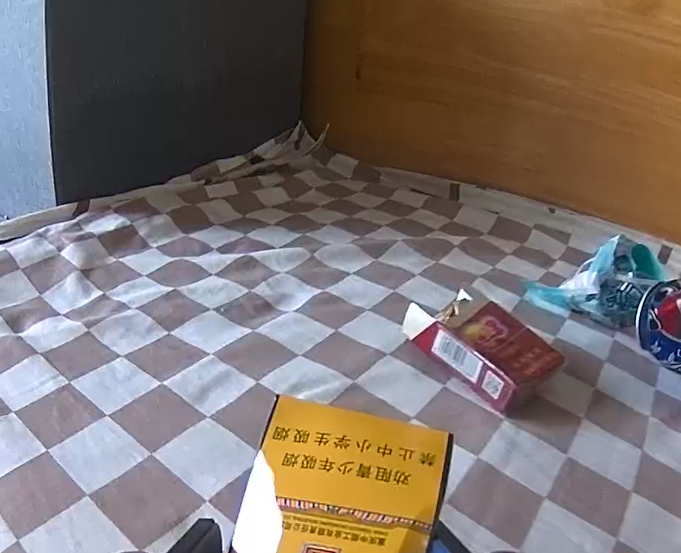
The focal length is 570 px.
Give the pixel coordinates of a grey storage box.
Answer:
(93,57)

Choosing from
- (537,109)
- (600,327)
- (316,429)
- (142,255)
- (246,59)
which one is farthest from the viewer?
(246,59)

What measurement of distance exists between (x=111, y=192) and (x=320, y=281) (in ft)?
0.84

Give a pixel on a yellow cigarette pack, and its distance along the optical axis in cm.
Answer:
(343, 513), 12.4 cm

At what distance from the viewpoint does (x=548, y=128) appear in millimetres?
567

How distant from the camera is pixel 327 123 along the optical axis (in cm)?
73.4

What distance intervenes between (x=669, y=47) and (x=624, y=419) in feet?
1.27

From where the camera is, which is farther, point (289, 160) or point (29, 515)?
point (289, 160)

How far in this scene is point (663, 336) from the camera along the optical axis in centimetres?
31.9

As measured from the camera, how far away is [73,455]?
233 millimetres

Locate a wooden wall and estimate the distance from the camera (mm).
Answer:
[549, 72], 547 mm

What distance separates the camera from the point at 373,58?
665 mm

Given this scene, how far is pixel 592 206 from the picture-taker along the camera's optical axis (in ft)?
1.84

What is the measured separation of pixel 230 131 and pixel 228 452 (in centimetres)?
47.3

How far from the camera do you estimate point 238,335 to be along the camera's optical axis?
1.143ft

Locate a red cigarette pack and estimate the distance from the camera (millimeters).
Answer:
(488, 355), 306 millimeters

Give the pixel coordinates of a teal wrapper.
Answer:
(600,287)

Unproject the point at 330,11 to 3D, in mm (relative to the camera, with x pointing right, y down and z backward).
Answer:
(-10, -345, -677)

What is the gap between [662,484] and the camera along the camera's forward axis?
25.1 cm

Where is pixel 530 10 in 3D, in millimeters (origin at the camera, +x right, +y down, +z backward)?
(199, -293, -536)

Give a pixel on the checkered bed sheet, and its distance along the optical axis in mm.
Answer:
(93, 340), 328 mm

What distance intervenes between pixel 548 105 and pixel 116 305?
0.46m

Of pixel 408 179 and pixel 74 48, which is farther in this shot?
pixel 408 179
